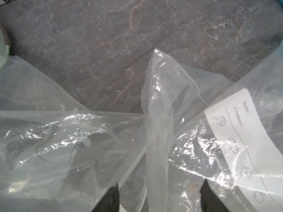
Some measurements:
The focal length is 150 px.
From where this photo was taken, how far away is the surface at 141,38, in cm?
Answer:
~27.7cm
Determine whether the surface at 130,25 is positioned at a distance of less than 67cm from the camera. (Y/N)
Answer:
Y
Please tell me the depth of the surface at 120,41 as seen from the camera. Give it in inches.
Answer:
~11.2in
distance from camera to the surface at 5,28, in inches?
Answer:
~13.6in
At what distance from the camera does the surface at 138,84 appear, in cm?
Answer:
~26.0cm
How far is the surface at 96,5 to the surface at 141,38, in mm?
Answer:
~116mm
